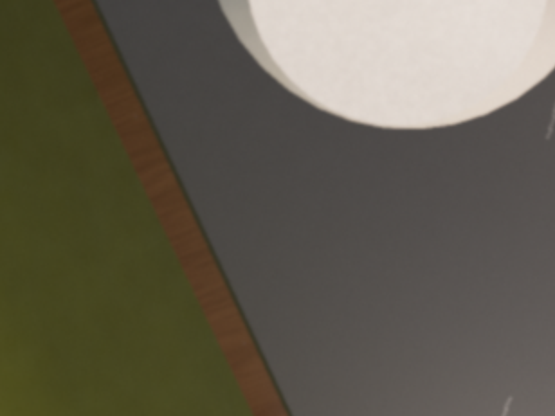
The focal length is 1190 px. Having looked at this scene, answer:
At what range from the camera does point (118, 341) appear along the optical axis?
3.177 feet

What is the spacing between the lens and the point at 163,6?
11.85 inches

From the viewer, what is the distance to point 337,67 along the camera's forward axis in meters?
0.120

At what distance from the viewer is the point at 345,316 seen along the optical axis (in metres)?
0.321

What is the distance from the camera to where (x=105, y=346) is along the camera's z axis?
0.943 metres
